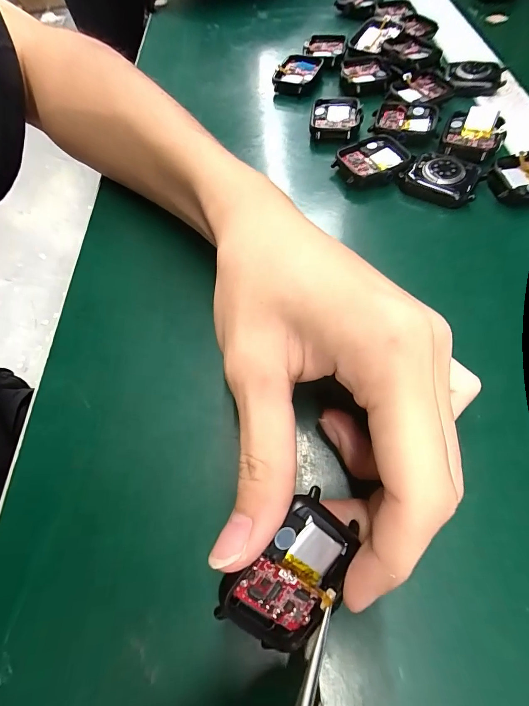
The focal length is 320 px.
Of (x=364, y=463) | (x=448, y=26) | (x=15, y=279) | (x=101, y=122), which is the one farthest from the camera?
(x=15, y=279)

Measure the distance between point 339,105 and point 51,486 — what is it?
31.7 cm

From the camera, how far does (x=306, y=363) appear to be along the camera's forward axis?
0.356 feet

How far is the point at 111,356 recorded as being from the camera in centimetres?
17.6

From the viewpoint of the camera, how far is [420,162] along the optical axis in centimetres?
21.1

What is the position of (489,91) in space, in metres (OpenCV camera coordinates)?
(0.176, -0.203, 0.249)

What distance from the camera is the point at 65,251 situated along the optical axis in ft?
4.23

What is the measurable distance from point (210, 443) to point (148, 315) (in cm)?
8.8

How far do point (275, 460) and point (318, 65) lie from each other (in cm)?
33.9

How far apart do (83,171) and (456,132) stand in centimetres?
186.0

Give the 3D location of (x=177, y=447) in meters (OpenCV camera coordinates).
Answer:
(-0.041, 0.044, 0.150)

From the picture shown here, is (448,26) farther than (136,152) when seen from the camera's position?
Yes

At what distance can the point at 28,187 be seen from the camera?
1536mm

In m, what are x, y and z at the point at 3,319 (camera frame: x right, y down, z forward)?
(-0.916, -0.117, 1.120)

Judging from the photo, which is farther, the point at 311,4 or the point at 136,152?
the point at 311,4

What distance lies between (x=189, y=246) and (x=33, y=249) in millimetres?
1482

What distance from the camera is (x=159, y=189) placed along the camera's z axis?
0.590 ft

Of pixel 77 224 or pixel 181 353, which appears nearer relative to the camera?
pixel 181 353

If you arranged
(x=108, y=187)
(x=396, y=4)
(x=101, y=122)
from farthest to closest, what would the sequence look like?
(x=396, y=4) > (x=108, y=187) > (x=101, y=122)

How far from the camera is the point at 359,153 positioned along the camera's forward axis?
0.22 metres

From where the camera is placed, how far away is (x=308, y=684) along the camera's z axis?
0.309ft

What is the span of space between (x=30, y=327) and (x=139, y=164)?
115.0cm

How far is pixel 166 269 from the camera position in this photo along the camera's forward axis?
20.2 centimetres
